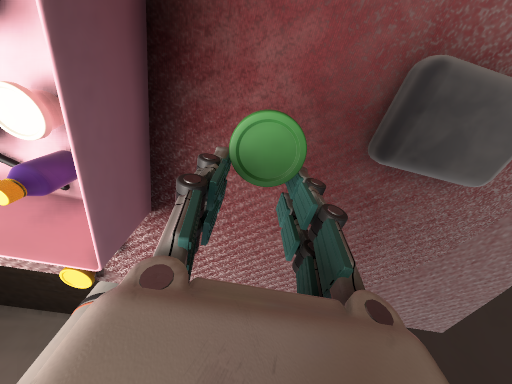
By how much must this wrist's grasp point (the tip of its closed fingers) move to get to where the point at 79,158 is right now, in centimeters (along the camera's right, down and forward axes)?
(-15.5, -3.0, 1.7)

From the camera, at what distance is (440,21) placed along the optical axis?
215 mm

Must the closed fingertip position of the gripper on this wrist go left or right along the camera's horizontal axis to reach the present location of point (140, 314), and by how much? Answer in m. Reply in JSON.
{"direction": "left", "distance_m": 0.023}

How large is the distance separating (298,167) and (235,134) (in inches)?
1.96

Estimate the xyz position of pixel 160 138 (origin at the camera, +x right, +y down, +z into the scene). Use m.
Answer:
(-0.143, -0.080, 0.283)

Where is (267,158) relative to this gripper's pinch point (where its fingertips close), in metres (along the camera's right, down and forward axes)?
(0.008, -0.024, -0.014)

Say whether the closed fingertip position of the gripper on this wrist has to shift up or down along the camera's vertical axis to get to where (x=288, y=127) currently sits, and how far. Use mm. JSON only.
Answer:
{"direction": "up", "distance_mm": 42}

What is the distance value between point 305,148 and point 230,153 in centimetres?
5.2

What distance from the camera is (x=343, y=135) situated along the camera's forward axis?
0.914 feet

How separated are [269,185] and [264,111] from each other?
0.052 metres

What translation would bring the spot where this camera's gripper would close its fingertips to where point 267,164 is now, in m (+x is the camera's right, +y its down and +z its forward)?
(0.008, -0.020, -0.012)

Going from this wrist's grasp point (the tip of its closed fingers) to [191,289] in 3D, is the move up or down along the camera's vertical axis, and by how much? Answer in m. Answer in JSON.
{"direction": "down", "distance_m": 0.025}

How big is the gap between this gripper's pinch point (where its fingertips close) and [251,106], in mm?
162

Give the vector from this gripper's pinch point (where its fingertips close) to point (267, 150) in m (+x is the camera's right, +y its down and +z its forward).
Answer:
(0.008, -0.029, -0.017)

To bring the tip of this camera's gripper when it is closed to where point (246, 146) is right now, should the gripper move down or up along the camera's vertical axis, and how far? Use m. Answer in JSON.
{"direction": "up", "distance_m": 0.032}

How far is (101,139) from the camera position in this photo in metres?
0.186

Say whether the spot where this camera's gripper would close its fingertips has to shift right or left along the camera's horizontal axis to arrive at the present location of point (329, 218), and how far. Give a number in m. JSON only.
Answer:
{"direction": "right", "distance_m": 0.037}

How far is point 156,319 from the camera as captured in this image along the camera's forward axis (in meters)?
0.038

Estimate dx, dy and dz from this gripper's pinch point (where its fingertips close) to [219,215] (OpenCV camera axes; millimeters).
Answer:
(-68, 44, 204)

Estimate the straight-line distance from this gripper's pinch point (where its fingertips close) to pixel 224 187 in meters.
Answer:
0.027
